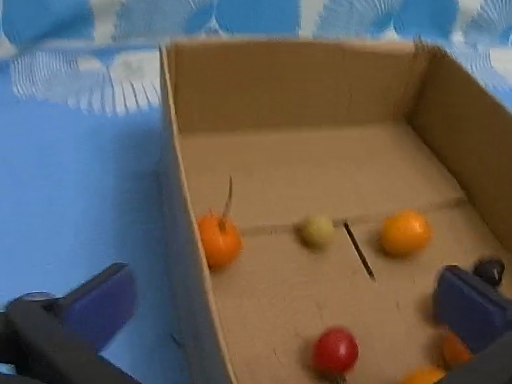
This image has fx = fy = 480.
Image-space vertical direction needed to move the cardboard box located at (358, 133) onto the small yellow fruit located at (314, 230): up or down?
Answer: Down.
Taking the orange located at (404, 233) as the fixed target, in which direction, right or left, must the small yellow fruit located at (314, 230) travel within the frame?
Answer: Right.
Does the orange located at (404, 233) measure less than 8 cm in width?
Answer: Yes.
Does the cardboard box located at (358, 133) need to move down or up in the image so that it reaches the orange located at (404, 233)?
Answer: Down.
